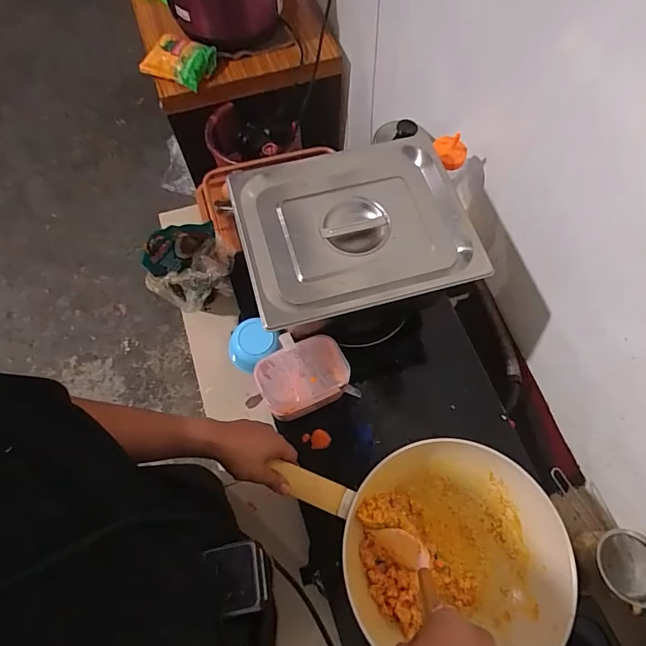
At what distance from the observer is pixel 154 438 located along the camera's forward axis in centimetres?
46.0

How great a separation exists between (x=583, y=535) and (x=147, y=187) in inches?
67.32

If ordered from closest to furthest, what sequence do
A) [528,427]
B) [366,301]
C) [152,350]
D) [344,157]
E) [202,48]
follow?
[366,301] < [344,157] < [528,427] < [202,48] < [152,350]

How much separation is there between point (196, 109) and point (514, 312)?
3.134ft

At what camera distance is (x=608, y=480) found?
0.667 meters

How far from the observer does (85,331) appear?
147.8cm

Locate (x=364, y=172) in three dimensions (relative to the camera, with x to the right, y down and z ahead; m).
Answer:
(0.063, -0.229, 0.657)

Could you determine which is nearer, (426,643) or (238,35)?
(426,643)

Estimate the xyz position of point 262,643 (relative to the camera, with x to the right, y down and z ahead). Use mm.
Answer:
(-52, 275, 349)

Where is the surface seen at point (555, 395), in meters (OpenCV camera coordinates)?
(0.412, 0.129, 0.736)

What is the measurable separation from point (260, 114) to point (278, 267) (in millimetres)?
731

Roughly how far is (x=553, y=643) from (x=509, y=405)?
1.197ft

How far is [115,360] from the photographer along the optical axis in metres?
1.439

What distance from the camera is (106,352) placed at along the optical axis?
1447mm

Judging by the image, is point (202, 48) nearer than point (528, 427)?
No

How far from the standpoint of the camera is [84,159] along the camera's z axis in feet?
5.794

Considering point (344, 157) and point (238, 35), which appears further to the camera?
point (238, 35)

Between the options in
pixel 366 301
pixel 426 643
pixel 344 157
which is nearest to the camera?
pixel 426 643

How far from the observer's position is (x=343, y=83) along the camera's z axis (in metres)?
1.241

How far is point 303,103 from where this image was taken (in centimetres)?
112.1

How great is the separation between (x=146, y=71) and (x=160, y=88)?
0.052 meters

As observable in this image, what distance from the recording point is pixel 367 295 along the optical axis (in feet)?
1.878

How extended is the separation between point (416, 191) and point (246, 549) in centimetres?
54.0
